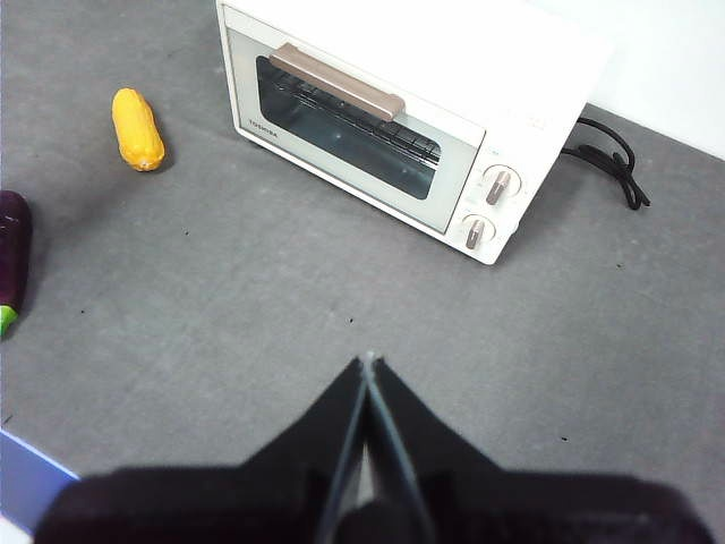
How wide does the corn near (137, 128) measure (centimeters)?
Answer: about 5 cm
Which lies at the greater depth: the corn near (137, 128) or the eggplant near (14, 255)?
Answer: the corn
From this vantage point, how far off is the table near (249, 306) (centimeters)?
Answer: about 55 cm
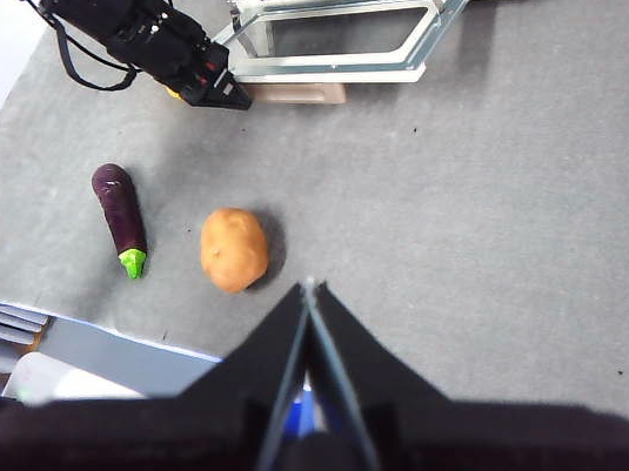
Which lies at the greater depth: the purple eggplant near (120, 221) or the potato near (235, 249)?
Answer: the purple eggplant
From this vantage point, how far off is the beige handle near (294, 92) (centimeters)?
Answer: about 57 cm
